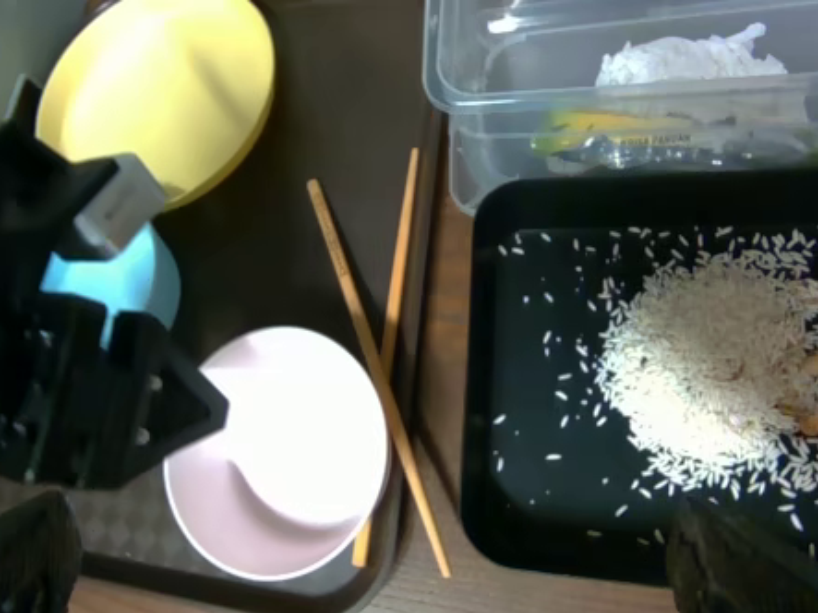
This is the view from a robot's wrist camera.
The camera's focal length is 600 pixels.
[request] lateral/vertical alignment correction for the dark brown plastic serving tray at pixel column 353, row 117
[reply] 1.0 centimeters left, 3.6 centimeters up
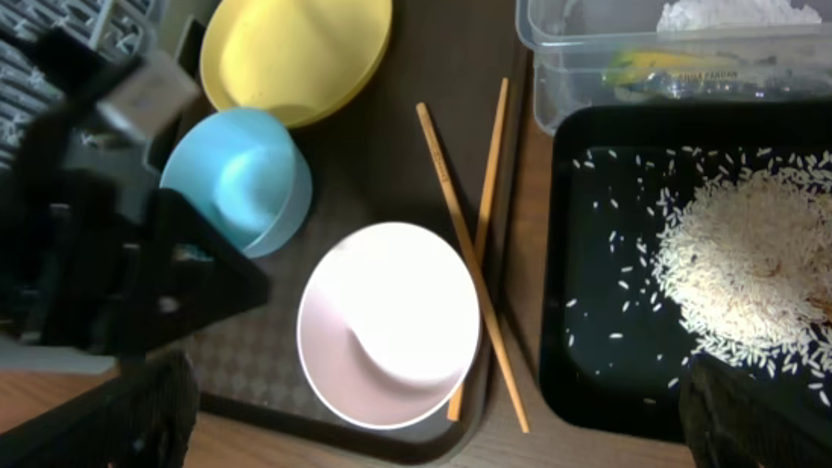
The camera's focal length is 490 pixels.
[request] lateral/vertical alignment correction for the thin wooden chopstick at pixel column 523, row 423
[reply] 5.3 centimeters right, 16.4 centimeters down
